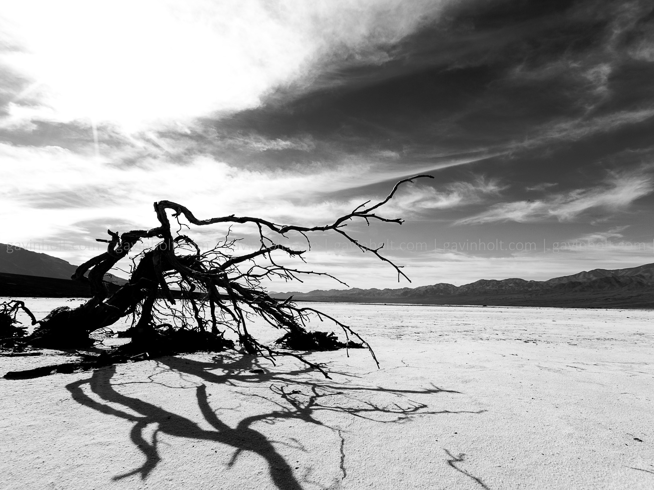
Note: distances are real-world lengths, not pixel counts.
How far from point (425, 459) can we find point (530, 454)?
71 centimetres

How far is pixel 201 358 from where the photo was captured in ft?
16.7

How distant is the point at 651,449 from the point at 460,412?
47.5 inches

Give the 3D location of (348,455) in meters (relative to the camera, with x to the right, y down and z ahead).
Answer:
(0.13, 1.34, 2.15)

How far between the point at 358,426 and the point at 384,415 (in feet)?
1.12

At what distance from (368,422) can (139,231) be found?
5295mm

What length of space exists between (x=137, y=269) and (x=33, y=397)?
328 cm

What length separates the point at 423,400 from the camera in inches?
127

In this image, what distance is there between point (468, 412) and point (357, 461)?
134 centimetres

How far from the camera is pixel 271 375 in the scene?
4201 mm

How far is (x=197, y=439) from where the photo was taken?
2.31 m

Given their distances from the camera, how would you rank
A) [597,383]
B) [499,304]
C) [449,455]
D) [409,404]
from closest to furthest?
[449,455], [409,404], [597,383], [499,304]

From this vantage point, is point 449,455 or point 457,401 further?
point 457,401

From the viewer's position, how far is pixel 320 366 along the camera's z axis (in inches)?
188

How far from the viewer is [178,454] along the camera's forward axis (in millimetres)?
2093

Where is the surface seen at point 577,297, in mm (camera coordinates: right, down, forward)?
(58291, 12444, 79690)

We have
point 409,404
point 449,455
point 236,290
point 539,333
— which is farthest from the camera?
point 539,333

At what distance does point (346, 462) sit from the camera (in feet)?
6.78

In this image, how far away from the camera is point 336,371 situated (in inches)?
178

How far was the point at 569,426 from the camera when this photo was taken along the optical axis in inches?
105

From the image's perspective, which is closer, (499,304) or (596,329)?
(596,329)

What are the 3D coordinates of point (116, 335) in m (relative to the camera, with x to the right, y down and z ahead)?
(-4.69, 2.03, 7.57)

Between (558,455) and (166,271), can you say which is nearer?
(558,455)
